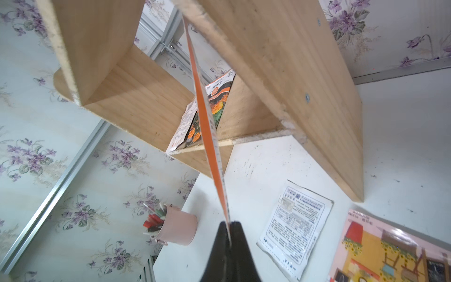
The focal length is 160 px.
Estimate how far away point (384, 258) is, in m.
0.210
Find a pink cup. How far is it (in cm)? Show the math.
Location: (177, 231)
Endpoints: (163, 223), (195, 234)
Size in pixels = √((195 - 163)² + (234 - 223)²) = 34 px
Physical size ≈ 11.0 cm
Distance from the camera = focal length × physical size / size in pixels = 160 × 11.0 / 34 = 51.8 cm
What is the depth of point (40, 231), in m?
0.489
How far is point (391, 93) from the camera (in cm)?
30.0
